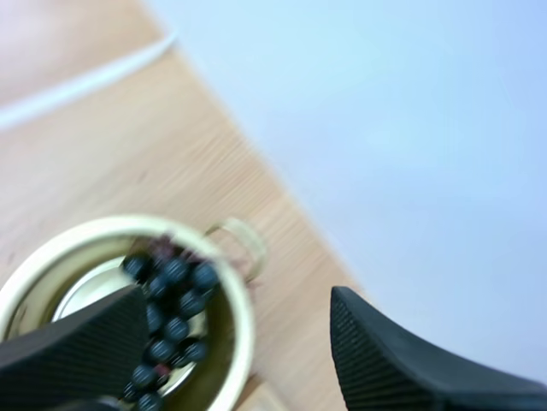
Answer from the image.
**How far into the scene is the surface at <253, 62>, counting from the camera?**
26.9cm

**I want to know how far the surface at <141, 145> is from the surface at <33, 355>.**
31.5cm

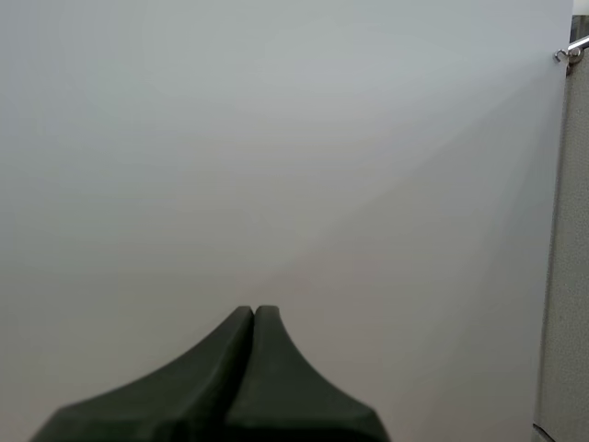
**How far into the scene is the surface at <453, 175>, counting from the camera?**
53.0cm

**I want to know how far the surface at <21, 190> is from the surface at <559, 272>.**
81.9cm

